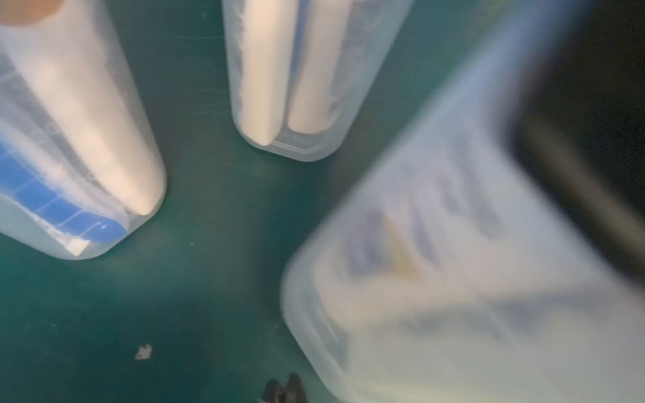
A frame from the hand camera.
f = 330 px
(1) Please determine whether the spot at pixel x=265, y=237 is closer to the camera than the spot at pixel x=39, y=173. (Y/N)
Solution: N
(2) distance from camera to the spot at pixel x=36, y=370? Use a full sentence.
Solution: The distance from the camera to the spot at pixel x=36, y=370 is 11.8 centimetres.
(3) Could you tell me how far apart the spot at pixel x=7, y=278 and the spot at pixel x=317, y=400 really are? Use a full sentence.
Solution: Taking depth into account, the spot at pixel x=7, y=278 and the spot at pixel x=317, y=400 are 14.4 centimetres apart.
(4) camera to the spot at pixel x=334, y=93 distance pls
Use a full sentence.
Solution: The range from the camera to the spot at pixel x=334, y=93 is 13.7 centimetres.
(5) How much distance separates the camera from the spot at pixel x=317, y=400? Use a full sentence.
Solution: Relative to the camera, the spot at pixel x=317, y=400 sits at a depth of 14.0 centimetres.
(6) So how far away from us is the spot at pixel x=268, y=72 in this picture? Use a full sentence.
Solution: In this image, the depth of the spot at pixel x=268, y=72 is roughly 12.7 centimetres.
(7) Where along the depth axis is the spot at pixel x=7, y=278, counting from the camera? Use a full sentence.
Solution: The z-distance from the camera to the spot at pixel x=7, y=278 is 12.6 centimetres.
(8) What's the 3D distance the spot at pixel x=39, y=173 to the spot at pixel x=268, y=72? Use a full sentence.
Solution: The straight-line distance between the spot at pixel x=39, y=173 and the spot at pixel x=268, y=72 is 8.3 centimetres.
